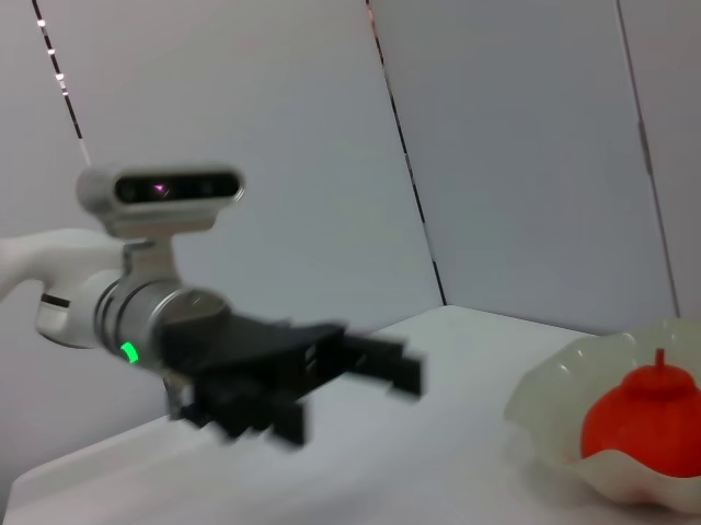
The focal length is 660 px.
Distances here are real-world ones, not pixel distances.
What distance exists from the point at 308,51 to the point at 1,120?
1.251 ft

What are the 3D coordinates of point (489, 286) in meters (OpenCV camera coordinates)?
(0.172, 0.029, 0.869)

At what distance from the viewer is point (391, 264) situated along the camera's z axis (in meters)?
0.956

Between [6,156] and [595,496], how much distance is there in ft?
2.308

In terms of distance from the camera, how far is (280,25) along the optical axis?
0.872 metres

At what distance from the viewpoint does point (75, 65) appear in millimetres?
784

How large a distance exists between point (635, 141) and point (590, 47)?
0.307 ft

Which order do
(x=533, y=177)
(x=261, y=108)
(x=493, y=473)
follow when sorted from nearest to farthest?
(x=493, y=473) < (x=533, y=177) < (x=261, y=108)

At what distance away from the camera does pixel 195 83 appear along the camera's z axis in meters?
0.836

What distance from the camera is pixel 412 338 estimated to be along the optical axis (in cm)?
87.0

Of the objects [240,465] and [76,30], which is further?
[76,30]

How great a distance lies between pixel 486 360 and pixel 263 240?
0.341 meters

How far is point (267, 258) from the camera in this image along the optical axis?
0.889 m

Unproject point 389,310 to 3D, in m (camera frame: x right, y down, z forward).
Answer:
(0.046, 0.067, 0.962)

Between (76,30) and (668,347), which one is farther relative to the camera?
(76,30)

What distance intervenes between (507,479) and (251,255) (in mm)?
499

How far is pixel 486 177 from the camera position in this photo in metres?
0.794

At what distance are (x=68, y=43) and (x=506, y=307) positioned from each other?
2.024ft

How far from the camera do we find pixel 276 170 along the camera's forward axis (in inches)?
34.76

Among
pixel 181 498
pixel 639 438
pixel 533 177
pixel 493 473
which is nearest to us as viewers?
pixel 639 438

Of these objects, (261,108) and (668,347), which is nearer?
(668,347)

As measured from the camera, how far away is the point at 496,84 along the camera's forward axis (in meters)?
0.726

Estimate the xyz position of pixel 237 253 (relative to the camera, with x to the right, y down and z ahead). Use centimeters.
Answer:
(-15.9, -1.4, 87.4)
